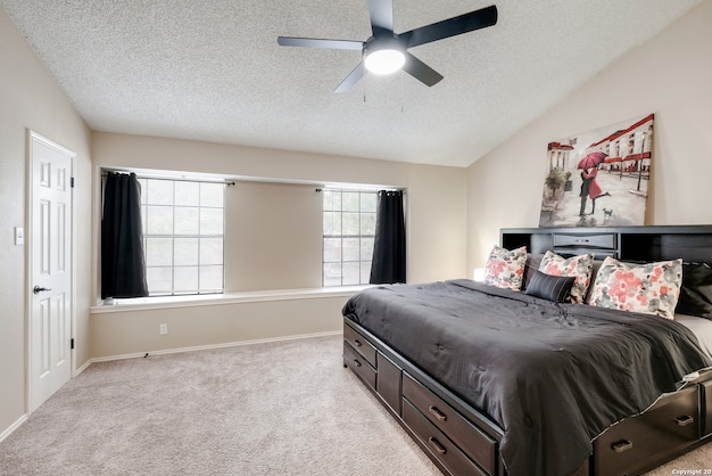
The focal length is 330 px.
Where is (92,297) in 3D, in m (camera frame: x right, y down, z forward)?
(-2.79, 0.63, 3.44)

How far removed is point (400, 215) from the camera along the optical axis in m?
4.85

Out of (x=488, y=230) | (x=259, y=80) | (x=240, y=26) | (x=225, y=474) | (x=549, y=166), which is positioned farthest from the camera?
(x=488, y=230)

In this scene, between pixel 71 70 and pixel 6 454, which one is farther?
pixel 71 70

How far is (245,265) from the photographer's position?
14.0 ft

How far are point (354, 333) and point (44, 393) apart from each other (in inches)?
100

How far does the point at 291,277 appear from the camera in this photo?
4512 millimetres

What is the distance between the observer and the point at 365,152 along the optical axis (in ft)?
14.4

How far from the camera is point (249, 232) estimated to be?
14.0ft

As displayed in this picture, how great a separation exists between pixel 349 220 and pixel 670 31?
12.3ft

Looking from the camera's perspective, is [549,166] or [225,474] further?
[549,166]

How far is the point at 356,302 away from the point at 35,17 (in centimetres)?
317

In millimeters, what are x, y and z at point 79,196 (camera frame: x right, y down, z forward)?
(-2668, -398, 3134)

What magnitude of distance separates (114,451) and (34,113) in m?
2.50

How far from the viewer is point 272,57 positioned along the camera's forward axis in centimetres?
268

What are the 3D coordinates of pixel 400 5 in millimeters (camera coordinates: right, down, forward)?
(318, -1650, 2320)

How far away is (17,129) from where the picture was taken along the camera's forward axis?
90.5 inches

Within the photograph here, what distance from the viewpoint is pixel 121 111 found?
315cm

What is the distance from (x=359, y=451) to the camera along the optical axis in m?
2.02

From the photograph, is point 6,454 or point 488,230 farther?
point 488,230

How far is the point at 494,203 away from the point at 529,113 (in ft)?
4.09

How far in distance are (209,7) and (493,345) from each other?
9.06 ft

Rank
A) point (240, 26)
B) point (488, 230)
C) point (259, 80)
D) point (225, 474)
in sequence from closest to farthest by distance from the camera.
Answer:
point (225, 474) < point (240, 26) < point (259, 80) < point (488, 230)
